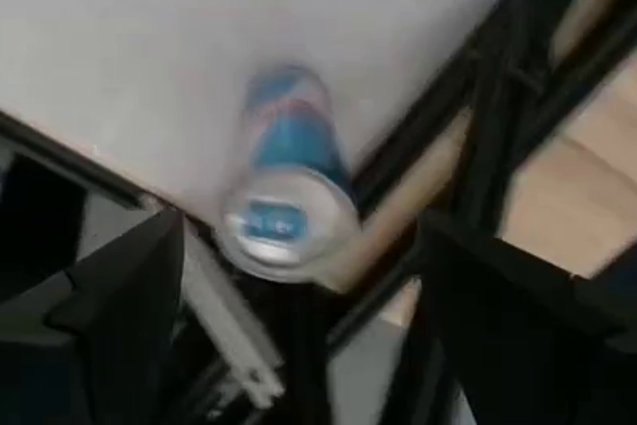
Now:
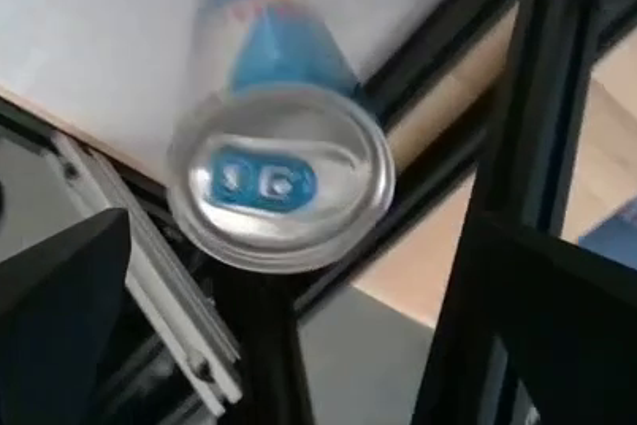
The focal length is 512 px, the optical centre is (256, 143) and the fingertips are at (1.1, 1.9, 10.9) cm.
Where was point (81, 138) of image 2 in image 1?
[162, 197]
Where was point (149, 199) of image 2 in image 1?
[210, 242]
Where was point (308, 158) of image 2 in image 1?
[302, 209]
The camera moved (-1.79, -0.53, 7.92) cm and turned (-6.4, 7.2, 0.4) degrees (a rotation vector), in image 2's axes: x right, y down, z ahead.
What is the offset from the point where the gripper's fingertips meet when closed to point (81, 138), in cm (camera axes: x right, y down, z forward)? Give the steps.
Match in image 1: (162, 197)
Lens distortion: small, but there's too little parallax to triangulate reliably
Depth ≈ 24.0 cm
Right of the camera = (x - centre x) × depth / focal length = (81 - 256) × 24.0 / 512 = -8.2 cm
Down from the camera = (y - centre y) × depth / focal length = (138 - 143) × 24.0 / 512 = -0.2 cm
Offset = (right, down, depth) - fingertips = (-8.2, -0.2, 24.0) - (1.1, 1.9, 10.9) = (-9.3, -2.1, 13.1) cm
Between the fingers? no
